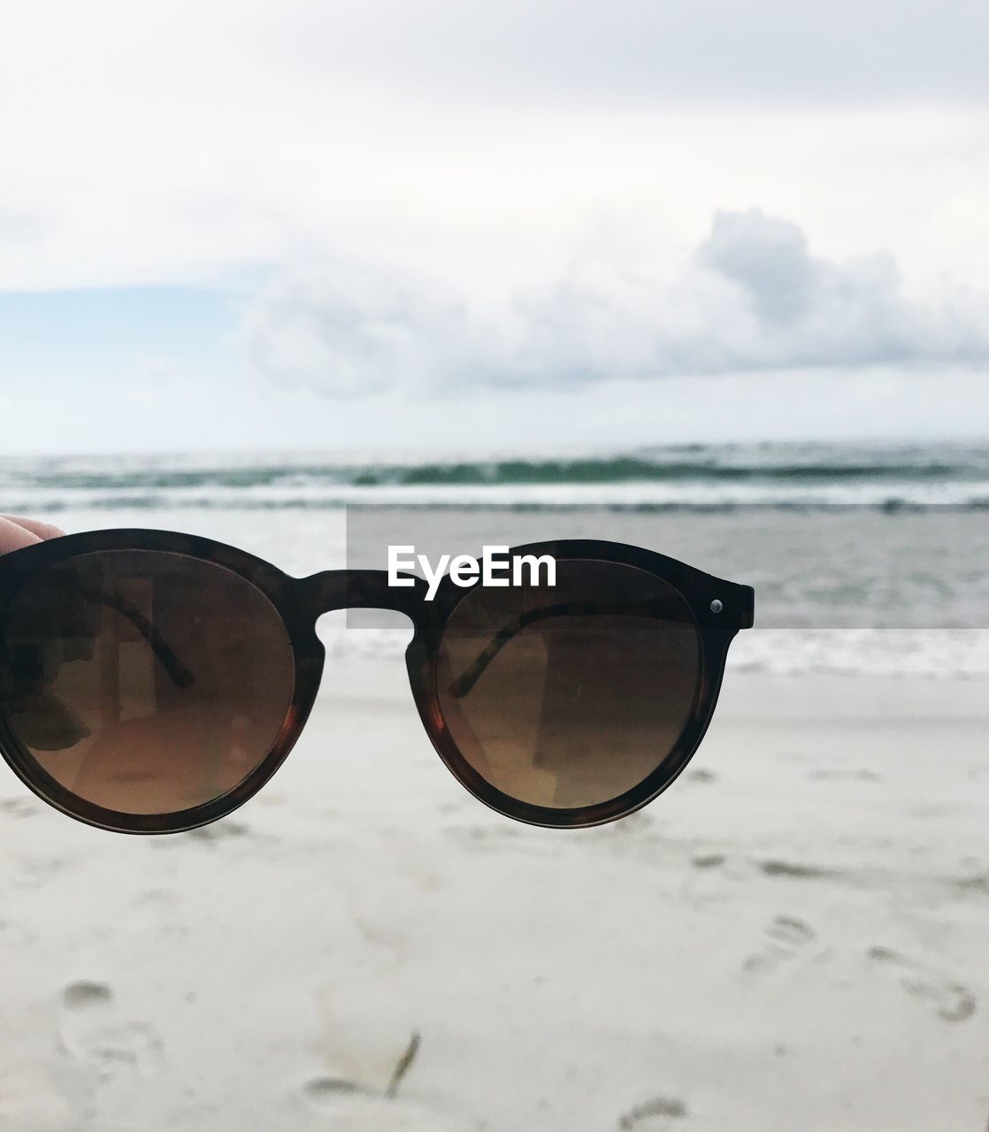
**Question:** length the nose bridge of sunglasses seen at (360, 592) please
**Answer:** Along its longest axis, the nose bridge of sunglasses seen at (360, 592) measures 2.2 cm.

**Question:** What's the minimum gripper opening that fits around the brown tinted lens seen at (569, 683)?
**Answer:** The true width of the brown tinted lens seen at (569, 683) is 5.0 cm.

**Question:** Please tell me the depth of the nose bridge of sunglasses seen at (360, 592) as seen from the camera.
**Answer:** From where the picture was taken, the nose bridge of sunglasses seen at (360, 592) is about 26.2 cm away.

